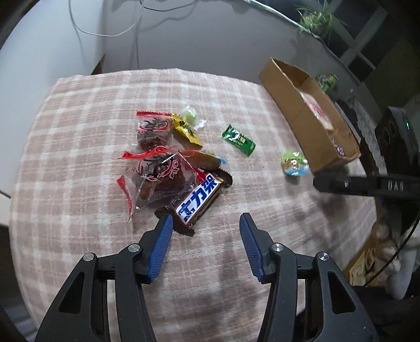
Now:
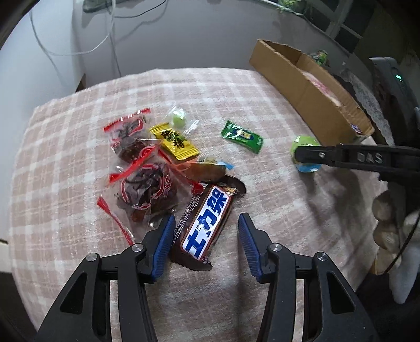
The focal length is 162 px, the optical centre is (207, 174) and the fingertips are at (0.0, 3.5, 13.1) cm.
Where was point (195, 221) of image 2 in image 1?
[190, 194]
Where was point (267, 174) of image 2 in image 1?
[253, 173]
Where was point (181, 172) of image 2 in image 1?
[187, 161]
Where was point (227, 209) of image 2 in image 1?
[216, 191]
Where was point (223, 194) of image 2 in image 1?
[215, 180]
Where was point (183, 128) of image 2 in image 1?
[193, 125]
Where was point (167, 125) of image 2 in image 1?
[181, 119]
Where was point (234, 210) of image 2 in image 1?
[222, 195]
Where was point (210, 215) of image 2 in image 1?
[202, 193]
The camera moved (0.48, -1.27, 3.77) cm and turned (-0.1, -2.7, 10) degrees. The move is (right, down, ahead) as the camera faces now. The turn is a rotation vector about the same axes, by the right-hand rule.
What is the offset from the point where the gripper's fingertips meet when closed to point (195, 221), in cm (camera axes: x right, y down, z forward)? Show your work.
In image 1: (190, 194)
Lens distortion: small
Without the rotation = (190, 194) rotated by (0.1, 2.7, -10) degrees = (201, 196)
Parallax in y = 196 - 221 = -25 px
Pixels from centre = 196 - 174 = 22 px
Depth = (focal length · move down - pixels from centre · move ahead) / parallax = (162 · (-1.27) - 22 · 3.77) / (-25) = (-205.74 - 82.94) / (-25) = -288.68 / (-25) = 11.5 cm
Right of the camera = (x - centre x) · depth / focal length = (195 - 207) · 11.5 / 162 = -0.9 cm
Down from the camera = (y - centre y) · depth / focal length = (221 - 174) · 11.5 / 162 = 3.3 cm
From the fingertips = (right, down, depth) - fingertips = (-0.9, 3.3, 11.5) - (0.0, 3.5, 13.1) = (-0.9, -0.2, -1.6) cm
Between the fingers? yes
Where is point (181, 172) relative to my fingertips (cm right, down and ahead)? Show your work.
In image 1: (187, 161)
Lens distortion: small
Without the rotation = (187, 161) rotated by (0.1, 2.7, -10) degrees = (193, 164)
Parallax in x = 193 - 181 = 12 px
Pixels from centre = 193 - 207 = -14 px
Depth = (focal length · move right - pixels from centre · move ahead) / parallax = (162 · 0.48 - (-14) · 3.77) / 12 = (77.76 - (-52.78)) / 12 = 130.54 / 12 = 10.9 cm
Right of the camera = (x - centre x) · depth / focal length = (181 - 207) · 10.9 / 162 = -1.7 cm
Down from the camera = (y - centre y) · depth / focal length = (172 - 174) · 10.9 / 162 = -0.1 cm
From the fingertips = (right, down, depth) - fingertips = (-1.7, -0.1, 10.9) - (0.0, 3.5, 13.1) = (-1.7, -3.6, -2.2) cm
Between the fingers? no
